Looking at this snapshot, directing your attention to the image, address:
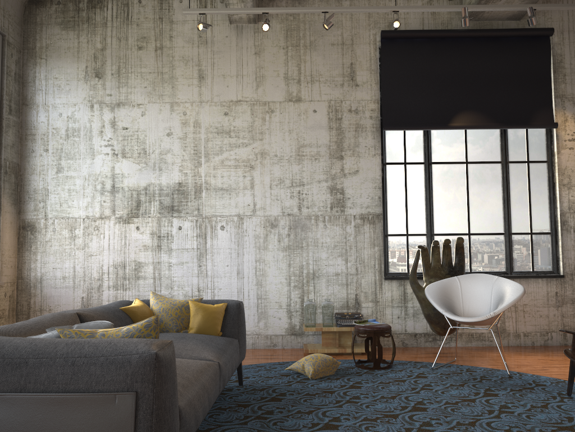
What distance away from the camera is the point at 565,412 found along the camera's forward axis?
3.83m

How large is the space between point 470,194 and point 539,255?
51.0 inches

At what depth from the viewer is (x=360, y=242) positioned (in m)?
7.03

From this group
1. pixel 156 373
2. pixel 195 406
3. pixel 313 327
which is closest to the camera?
pixel 156 373

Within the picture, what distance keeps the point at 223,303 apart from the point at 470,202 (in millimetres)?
4297

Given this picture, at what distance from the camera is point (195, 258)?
23.1ft

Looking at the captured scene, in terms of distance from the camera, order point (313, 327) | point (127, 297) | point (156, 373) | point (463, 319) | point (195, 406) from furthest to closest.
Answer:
point (127, 297)
point (313, 327)
point (463, 319)
point (195, 406)
point (156, 373)

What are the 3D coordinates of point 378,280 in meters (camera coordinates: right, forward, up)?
(1.27, 7.00, -0.69)

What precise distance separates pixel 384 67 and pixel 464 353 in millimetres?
4095

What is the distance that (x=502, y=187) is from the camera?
7.19m

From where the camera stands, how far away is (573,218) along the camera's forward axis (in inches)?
278

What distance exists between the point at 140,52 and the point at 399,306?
205 inches

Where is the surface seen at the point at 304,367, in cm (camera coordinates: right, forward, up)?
(17, 515, -140)

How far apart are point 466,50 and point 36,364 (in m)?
7.04

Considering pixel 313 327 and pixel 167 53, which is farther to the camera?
pixel 167 53

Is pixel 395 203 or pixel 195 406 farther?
pixel 395 203

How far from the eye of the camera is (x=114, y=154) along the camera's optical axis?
23.4 feet

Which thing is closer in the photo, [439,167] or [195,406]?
[195,406]

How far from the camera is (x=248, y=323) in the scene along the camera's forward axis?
22.8 feet

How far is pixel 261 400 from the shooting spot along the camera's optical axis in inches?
168

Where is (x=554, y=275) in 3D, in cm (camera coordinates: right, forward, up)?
(373, 695, -60)

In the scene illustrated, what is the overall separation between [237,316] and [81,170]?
12.9 ft

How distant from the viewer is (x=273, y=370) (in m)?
5.48
